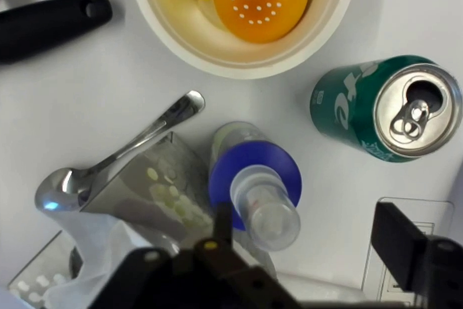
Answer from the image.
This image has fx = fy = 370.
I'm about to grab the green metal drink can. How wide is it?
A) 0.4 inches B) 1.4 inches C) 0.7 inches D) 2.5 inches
D) 2.5 inches
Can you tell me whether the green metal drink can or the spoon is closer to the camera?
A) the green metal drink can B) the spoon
A) the green metal drink can
